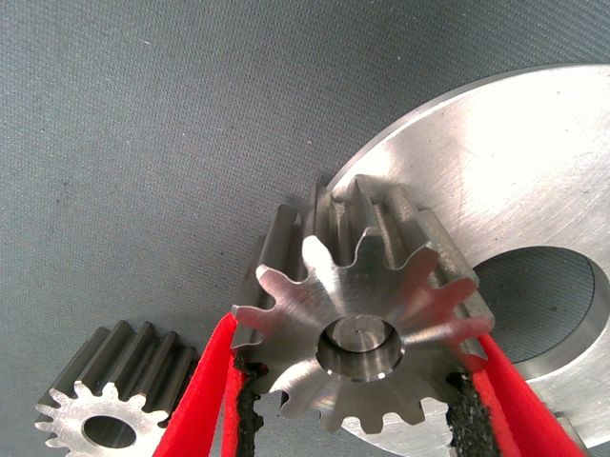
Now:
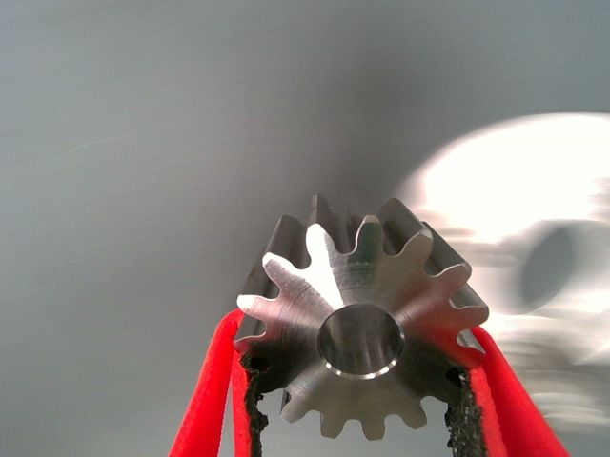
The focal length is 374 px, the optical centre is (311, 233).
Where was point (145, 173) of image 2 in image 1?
out of view
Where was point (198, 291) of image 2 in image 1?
[28, 338]
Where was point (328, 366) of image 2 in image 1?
moved
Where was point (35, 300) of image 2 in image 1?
out of view
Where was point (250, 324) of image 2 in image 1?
on the gripper
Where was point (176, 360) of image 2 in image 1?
[24, 421]
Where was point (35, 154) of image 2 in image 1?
out of view
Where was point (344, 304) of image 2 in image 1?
moved
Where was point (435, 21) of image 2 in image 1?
out of view
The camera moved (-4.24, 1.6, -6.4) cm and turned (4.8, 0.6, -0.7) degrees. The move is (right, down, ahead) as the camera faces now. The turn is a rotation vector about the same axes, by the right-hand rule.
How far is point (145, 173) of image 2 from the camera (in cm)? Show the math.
Match in image 1: out of view, so can't triangulate
Depth by eye ≈ 16.3 cm
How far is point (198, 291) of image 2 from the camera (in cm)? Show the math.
Match in image 1: (28, 338)
Lens distortion: small
Without the rotation = (28, 338) rotated by (-4.8, -0.6, 0.7) degrees = (12, 370)
Disparity in x = 12 - 198 = -186 px
Pixels from centre = 12 - 311 = -299 px
Depth = (focal length × move right - pixels from centre × move ahead) / disparity = (374 × (-4.24) - (-299) × (-6.4)) / (-186) = (-1585.76 - 1913.6) / (-186) = -3499.36 / (-186) = 18.8 cm
